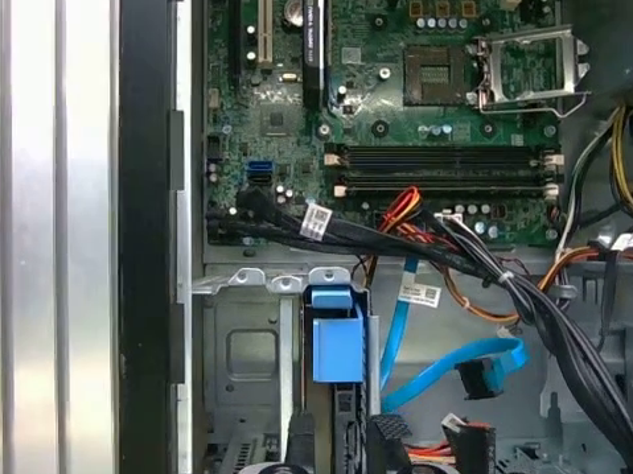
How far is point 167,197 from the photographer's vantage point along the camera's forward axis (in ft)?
0.664

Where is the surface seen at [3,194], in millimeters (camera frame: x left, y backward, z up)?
(226, -373, 31)

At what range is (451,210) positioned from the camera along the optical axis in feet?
1.127

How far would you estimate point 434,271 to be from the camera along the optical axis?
0.365 m

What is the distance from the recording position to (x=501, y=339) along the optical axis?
256 mm

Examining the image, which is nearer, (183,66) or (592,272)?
(183,66)

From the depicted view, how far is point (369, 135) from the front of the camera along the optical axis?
0.363 meters

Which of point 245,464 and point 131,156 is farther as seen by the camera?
point 245,464

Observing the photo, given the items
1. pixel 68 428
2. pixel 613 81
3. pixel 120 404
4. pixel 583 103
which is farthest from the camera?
pixel 68 428

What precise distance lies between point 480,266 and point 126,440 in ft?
0.684

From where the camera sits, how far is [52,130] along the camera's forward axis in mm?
375

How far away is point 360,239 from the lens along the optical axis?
0.288 m

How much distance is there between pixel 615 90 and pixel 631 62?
0.023 metres

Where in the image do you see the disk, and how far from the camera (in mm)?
(340, 423), 222 mm

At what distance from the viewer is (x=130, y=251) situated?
0.656ft

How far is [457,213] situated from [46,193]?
29.0cm

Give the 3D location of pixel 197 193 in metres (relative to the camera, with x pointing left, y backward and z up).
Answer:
(0.076, -0.334, 0.028)

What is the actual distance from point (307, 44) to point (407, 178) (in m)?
0.112
